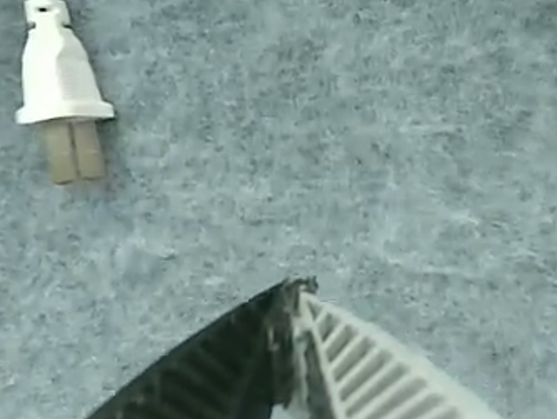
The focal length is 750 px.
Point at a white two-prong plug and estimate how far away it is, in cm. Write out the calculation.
Position in the image: (64, 99)
Endpoints: (64, 182), (68, 9)
Apparent size = √((68 - 64)² + (182 - 9)²) = 173 px
Physical size ≈ 4.4 cm
Distance = focal length · physical size / apparent size = 750 · 4.4 / 173 = 19.1 cm
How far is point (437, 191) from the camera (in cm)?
19.6
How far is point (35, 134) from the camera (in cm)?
20.0
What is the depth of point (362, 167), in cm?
19.6
